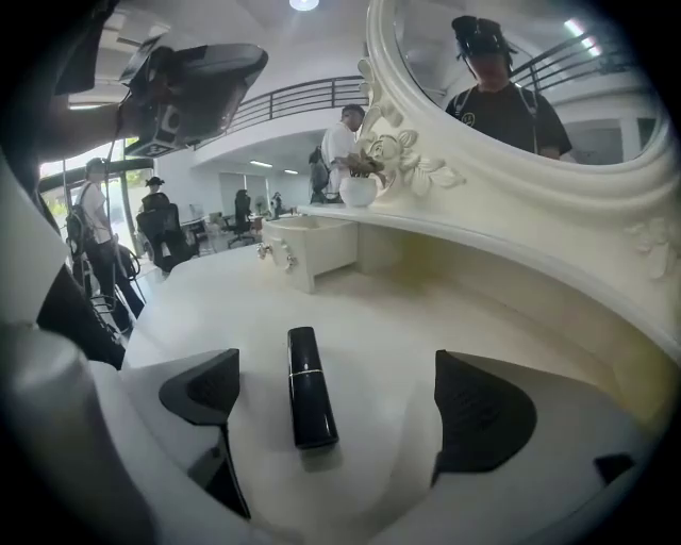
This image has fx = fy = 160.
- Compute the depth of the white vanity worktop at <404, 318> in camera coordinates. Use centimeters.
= 14.6
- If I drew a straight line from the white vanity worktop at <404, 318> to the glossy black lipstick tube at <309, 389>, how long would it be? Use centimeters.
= 10.8
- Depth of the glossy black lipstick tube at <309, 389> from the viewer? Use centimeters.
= 7.7
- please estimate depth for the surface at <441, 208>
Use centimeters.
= 20.8
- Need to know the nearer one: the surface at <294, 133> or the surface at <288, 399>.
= surface at <288, 399>
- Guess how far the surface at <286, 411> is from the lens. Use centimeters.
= 7.4
